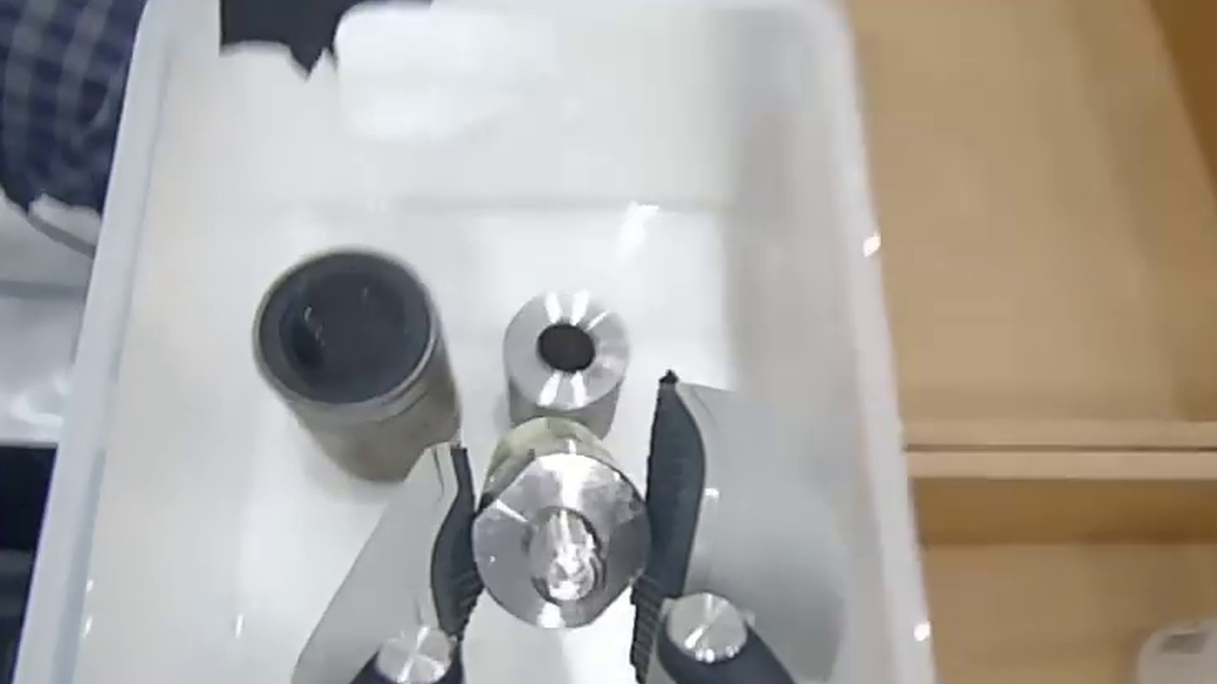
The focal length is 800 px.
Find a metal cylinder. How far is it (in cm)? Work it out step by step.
Pixel: (346, 333)
Edges: (294, 413), (433, 306)
Size in pixels = √((433 − 294)² + (413 − 306)²) = 175 px
Physical size ≈ 4.7 cm
Depth = focal length × physical size ÷ size in pixels = 800 × 4.7 ÷ 175 = 21.5 cm
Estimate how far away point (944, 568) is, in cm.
27.1
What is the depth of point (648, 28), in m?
0.233
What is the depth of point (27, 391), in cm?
52.2
